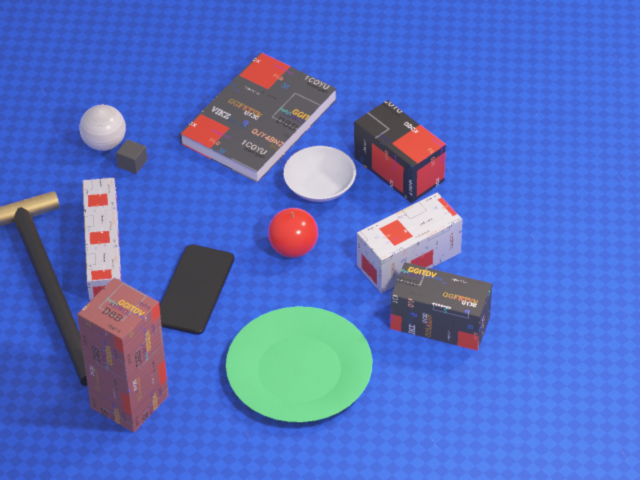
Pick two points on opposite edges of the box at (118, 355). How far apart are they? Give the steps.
Real size ≈ 10.1 cm
Opposite edges: (84, 360), (163, 349)
Apparent size = √((163 − 84)² + (360 − 349)²) = 80 px
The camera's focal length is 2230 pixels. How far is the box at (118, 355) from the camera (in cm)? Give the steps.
Depth = focal length × real size ÷ apparent size = 2230 × 10.1 ÷ 80 = 281.5 cm
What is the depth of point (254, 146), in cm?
323.2
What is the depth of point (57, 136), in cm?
328.3
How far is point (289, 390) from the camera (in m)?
2.963
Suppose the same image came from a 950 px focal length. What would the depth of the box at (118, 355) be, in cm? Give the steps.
Depth = focal length × real size ÷ apparent size = 950 × 10.1 ÷ 80 = 119.9 cm
